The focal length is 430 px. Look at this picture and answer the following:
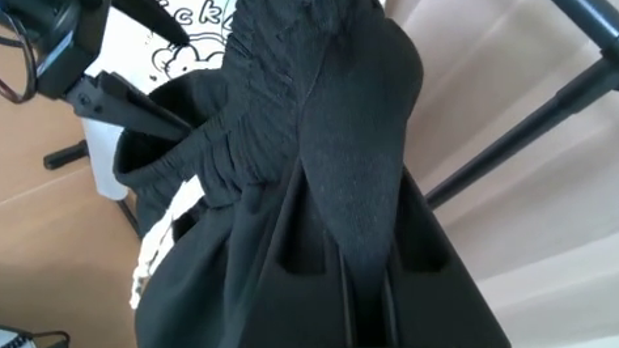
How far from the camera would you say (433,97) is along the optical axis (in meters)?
0.733

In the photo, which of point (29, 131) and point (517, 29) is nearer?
point (517, 29)

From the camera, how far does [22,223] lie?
1.104 metres

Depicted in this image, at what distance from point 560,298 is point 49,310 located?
1140mm

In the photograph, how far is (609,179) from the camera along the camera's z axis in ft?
1.872

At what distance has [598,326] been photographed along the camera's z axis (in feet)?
2.404

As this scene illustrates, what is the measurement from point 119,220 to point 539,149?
1.068m

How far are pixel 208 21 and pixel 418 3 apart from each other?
33.6cm

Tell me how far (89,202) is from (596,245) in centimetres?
120.0

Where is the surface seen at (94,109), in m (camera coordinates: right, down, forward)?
(-0.154, -0.047, 0.299)

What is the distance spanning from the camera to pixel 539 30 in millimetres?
531

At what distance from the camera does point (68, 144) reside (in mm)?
1243

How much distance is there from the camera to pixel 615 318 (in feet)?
2.271

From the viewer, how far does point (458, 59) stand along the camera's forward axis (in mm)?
651

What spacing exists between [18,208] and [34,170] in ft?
0.385

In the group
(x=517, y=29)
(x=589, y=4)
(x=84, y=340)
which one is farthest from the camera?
(x=84, y=340)

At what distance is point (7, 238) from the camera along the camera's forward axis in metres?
1.075

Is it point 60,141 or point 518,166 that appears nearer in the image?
point 518,166

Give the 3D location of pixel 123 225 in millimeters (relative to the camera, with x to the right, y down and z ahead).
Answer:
(-528, 146, 1195)

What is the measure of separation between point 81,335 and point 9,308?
179 mm

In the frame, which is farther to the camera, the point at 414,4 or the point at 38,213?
the point at 38,213

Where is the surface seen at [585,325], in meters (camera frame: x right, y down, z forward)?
(0.498, 0.273, 0.754)

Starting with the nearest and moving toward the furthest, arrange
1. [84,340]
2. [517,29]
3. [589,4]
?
[589,4]
[517,29]
[84,340]
